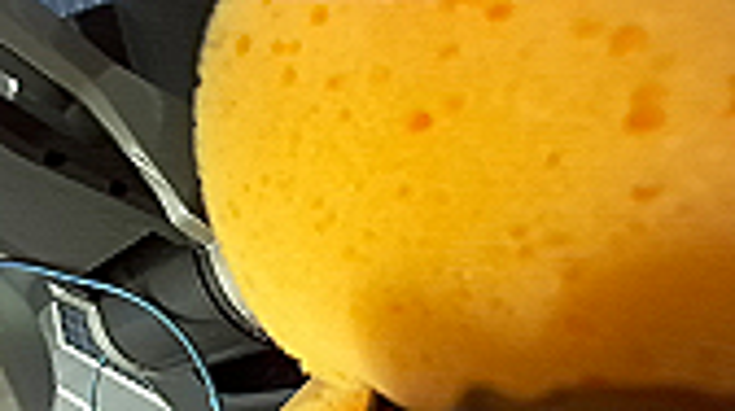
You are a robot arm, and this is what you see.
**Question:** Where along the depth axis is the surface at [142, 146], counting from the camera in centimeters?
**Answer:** 20.1

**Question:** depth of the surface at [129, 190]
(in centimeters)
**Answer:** 19.6

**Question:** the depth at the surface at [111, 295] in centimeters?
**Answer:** 25.9

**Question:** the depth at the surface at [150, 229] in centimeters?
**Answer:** 20.8

